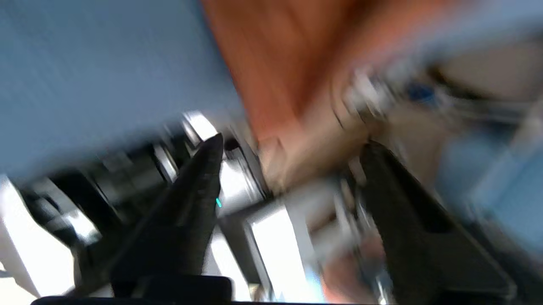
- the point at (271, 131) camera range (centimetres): 17.5
